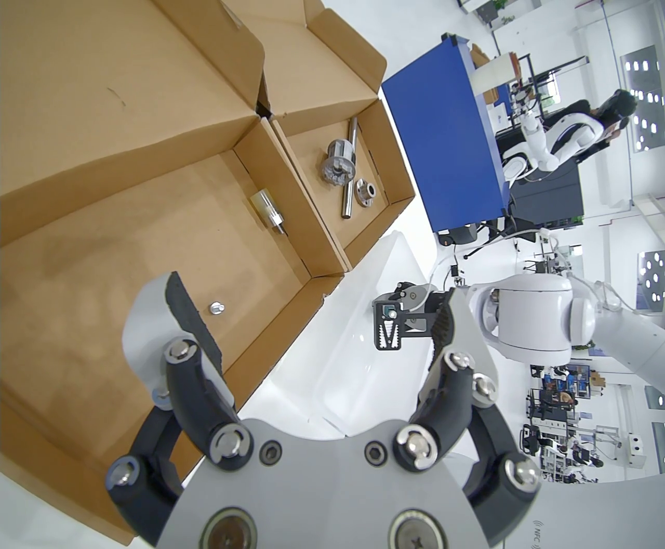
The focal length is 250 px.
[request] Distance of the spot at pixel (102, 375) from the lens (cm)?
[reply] 19.2 cm
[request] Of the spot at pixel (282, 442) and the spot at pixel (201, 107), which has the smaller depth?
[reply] the spot at pixel (282, 442)
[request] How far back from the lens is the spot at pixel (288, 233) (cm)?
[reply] 34.8 cm
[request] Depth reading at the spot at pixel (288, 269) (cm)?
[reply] 34.7 cm
